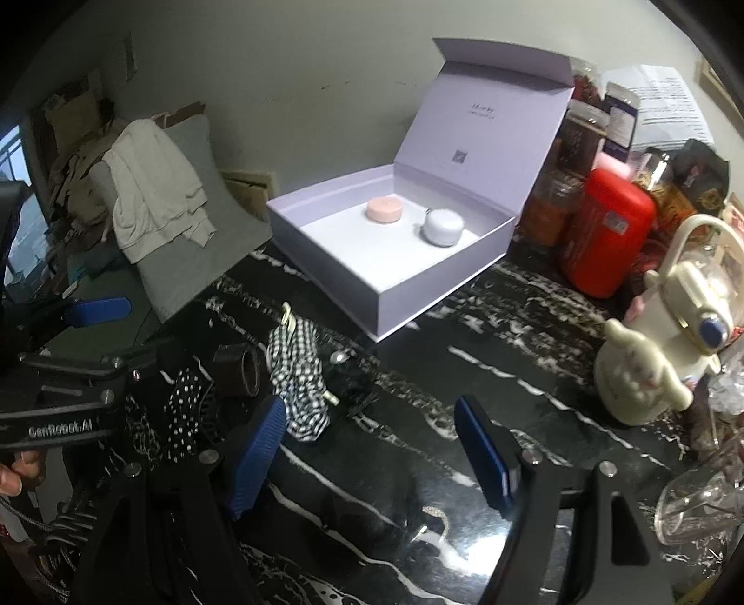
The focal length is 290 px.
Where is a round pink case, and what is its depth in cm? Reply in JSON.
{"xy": [384, 210], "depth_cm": 37.2}
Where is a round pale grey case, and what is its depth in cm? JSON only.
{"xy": [443, 227], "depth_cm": 32.8}
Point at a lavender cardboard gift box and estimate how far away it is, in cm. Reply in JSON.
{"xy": [419, 305], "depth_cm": 26.8}
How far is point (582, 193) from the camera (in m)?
0.260
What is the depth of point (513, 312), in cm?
28.0
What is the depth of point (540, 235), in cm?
34.4
